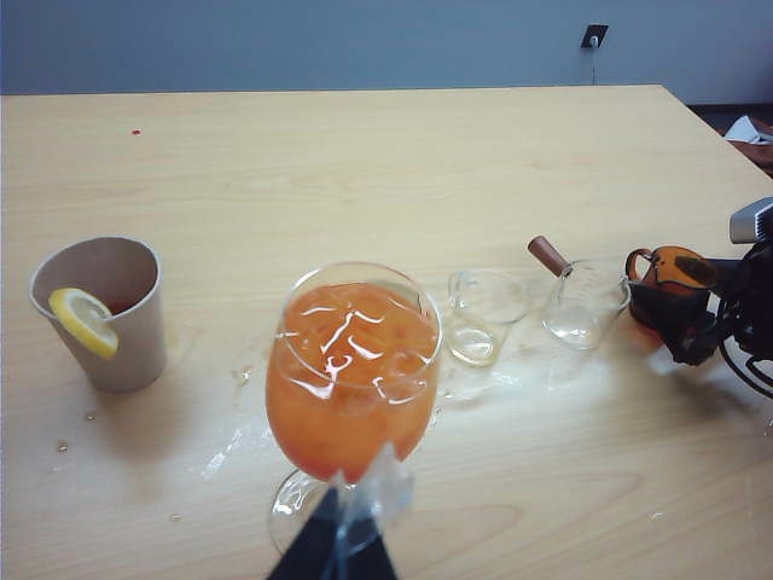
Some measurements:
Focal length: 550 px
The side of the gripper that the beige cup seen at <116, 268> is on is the left.
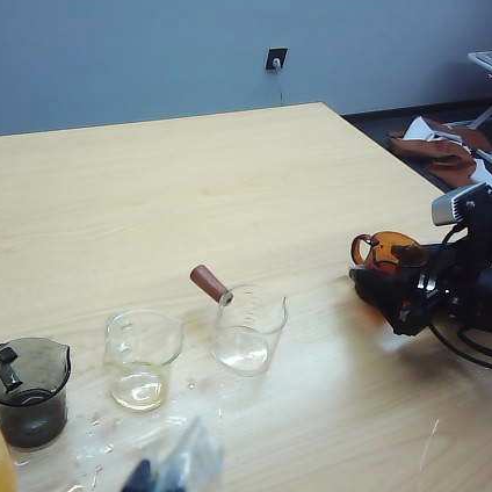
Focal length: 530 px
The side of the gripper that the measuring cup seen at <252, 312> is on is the right.
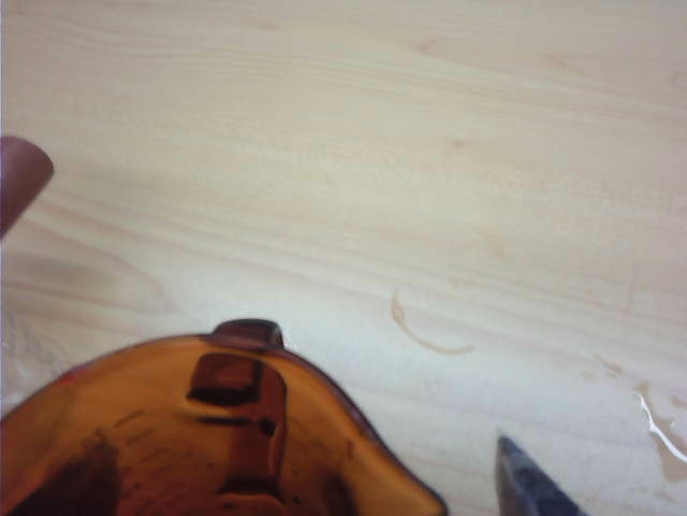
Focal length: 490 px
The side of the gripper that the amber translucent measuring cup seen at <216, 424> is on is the left.
